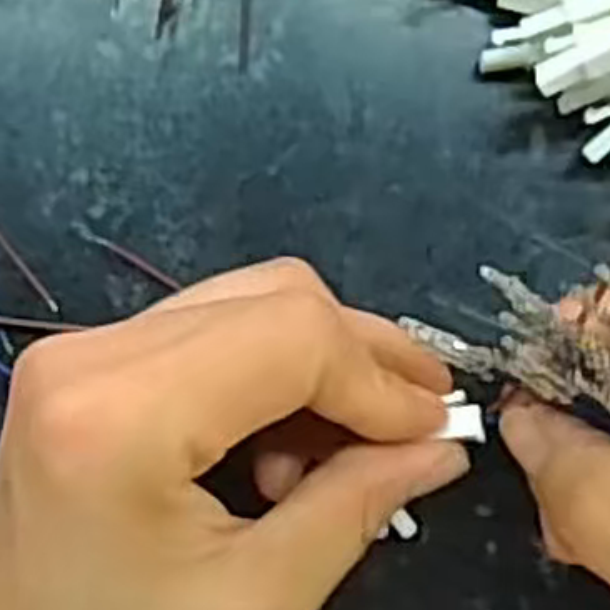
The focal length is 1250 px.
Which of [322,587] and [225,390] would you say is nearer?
[225,390]

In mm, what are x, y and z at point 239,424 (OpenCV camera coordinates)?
(-11, 20, 214)

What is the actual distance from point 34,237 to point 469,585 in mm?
127

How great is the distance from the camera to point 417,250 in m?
0.287

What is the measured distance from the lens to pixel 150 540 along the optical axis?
21.2 cm

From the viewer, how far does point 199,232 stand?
0.288 meters

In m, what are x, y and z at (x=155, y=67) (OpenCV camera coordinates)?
(-0.035, -0.056, 0.289)

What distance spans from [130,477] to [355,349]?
0.049 m

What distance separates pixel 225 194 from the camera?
0.289 m

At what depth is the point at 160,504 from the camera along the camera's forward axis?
0.211 m

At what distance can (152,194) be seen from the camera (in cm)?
28.8

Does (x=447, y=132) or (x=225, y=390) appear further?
(x=447, y=132)

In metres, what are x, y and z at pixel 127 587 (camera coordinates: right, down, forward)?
(-0.030, 0.048, 0.212)

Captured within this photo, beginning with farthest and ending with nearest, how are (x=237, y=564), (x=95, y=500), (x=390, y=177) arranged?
(x=390, y=177), (x=237, y=564), (x=95, y=500)

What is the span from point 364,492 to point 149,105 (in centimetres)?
10.7

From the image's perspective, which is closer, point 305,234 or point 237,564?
point 237,564

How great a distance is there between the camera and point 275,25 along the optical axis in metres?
0.289

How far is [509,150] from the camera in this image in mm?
288

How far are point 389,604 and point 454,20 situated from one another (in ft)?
0.440

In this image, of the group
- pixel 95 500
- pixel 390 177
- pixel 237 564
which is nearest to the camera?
pixel 95 500

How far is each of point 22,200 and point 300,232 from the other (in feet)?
0.216

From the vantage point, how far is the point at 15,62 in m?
0.289
